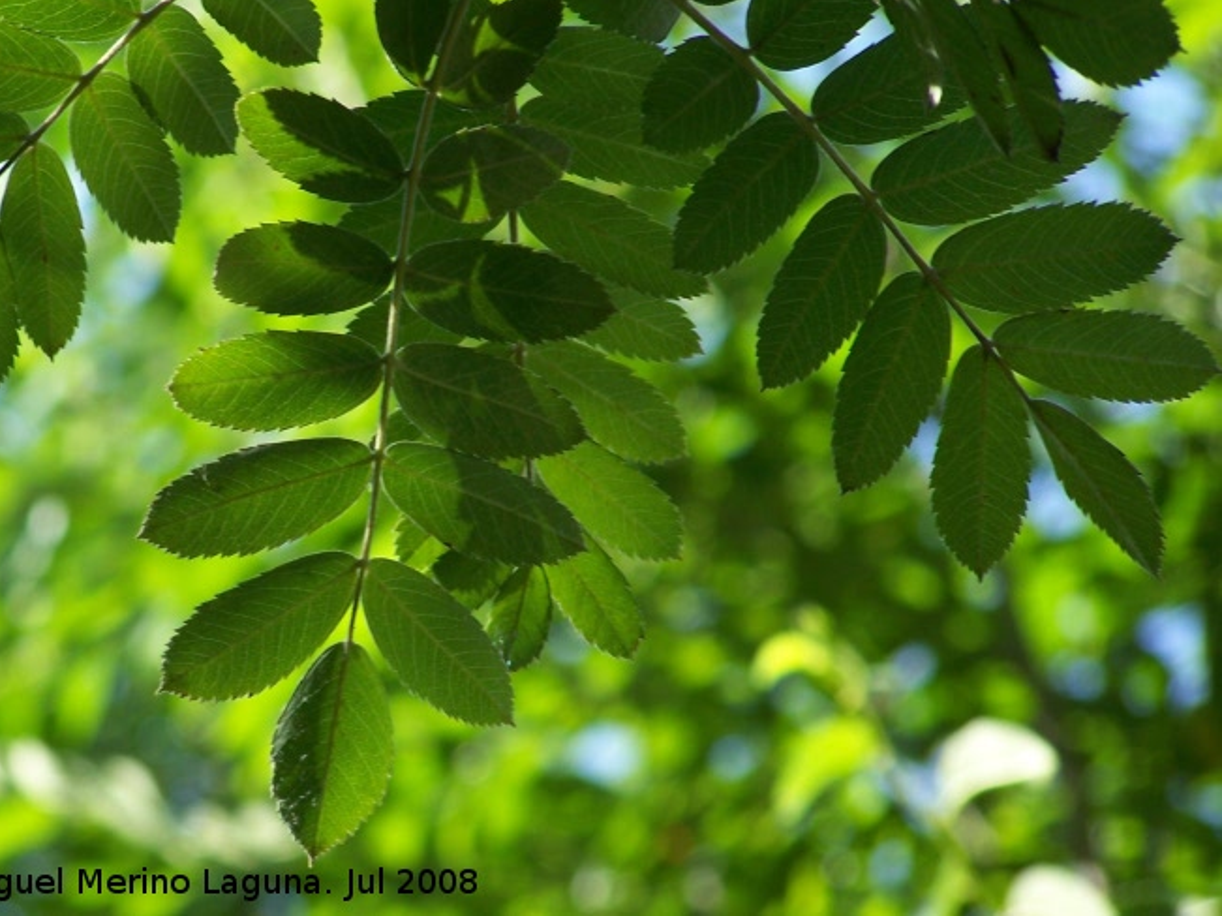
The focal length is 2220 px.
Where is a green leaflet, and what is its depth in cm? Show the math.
Location: (1052, 256)
Endpoints: (939, 273), (1176, 237)
Apparent size = √((1176 - 939)² + (273 - 237)²) = 240 px
Actual size ≈ 4.8 cm
Depth = focal length · actual size / apparent size = 2220 · 4.8 / 240 = 44.4 cm
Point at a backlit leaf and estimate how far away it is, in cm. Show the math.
Location: (258, 498)
Endpoints: (139, 535), (372, 458)
Apparent size = √((372 - 139)² + (535 - 458)²) = 245 px
Actual size ≈ 4.8 cm
Depth = focal length · actual size / apparent size = 2220 · 4.8 / 245 = 43.5 cm
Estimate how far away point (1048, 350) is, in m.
0.444
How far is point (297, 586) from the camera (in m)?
0.442
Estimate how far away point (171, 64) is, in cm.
45.8
